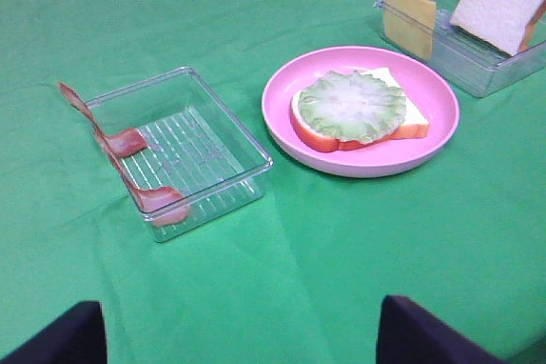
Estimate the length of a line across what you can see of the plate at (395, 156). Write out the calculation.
Physical span ≈ 20.9 cm
Edge pixels: (261, 105), (459, 118)
Span in the image = √((459 − 261)² + (118 − 105)²) = 198 px
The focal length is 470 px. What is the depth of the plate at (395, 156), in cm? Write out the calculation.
Depth = focal length × physical span ÷ span in the image = 470 × 20.9 ÷ 198 = 49.6 cm
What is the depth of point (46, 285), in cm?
42.3
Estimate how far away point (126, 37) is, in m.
0.694
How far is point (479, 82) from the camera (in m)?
0.550
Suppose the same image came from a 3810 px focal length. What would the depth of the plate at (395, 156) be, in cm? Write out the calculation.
Depth = focal length × physical span ÷ span in the image = 3810 × 20.9 ÷ 198 = 402.2 cm
